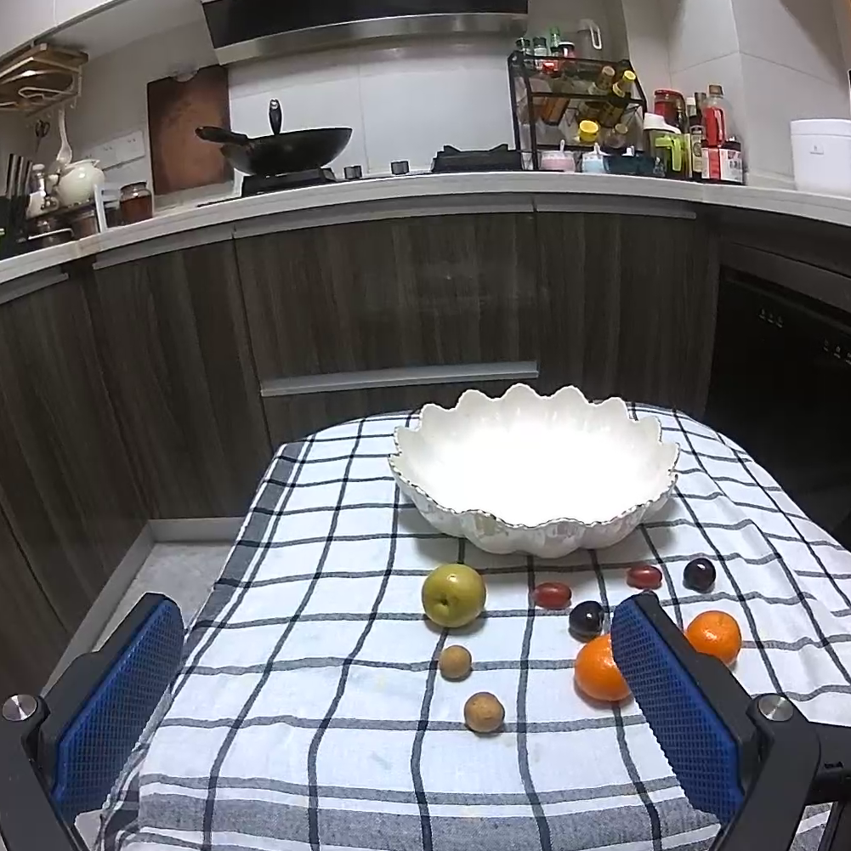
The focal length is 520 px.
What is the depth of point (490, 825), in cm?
22.8
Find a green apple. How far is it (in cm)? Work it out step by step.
Location: (453, 594)
Opposite edges: (422, 597), (485, 597)
Span in pixels = 485 - 422 = 63 px
Real span ≈ 4.6 cm
Depth = focal length × real span / span in pixels = 520 × 4.6 / 63 = 38.0 cm
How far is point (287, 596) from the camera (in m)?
0.419
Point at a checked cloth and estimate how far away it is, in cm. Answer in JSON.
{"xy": [336, 763], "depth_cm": 27.6}
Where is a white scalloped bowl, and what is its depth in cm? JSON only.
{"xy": [534, 474], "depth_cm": 55.3}
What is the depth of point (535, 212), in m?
0.897
